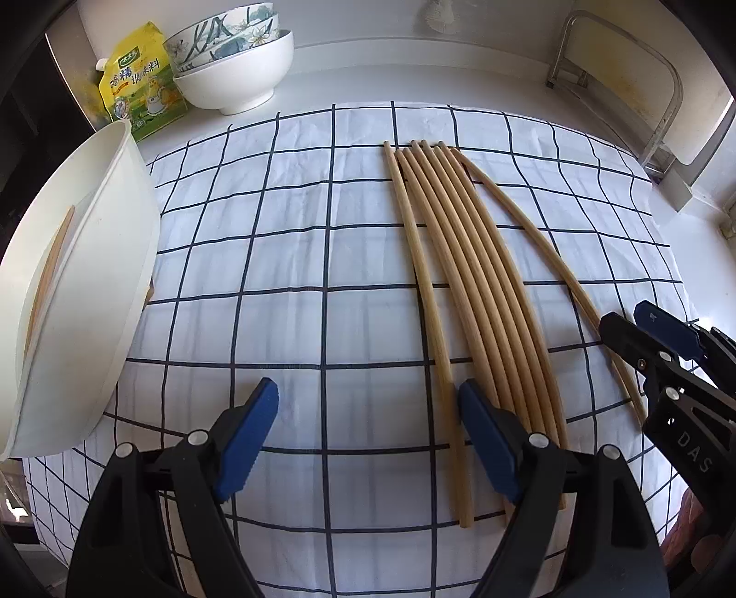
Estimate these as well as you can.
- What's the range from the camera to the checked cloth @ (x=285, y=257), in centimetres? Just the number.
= 14.9
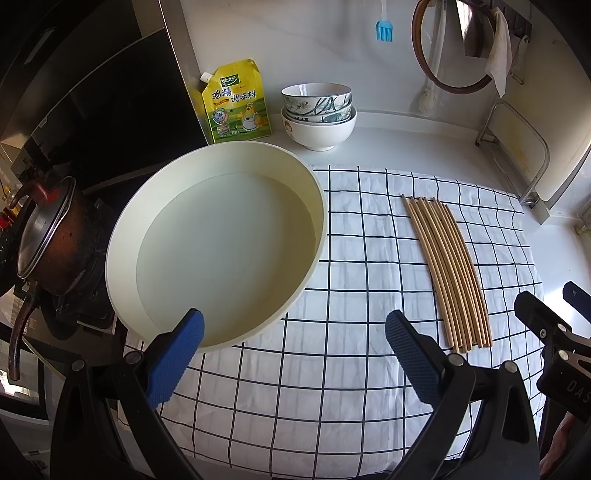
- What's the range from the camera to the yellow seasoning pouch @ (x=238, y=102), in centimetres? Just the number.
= 37.8
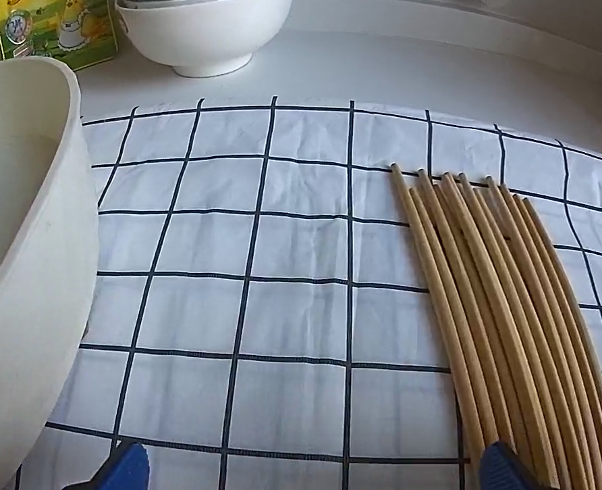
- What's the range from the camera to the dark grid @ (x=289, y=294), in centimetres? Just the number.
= 18.3
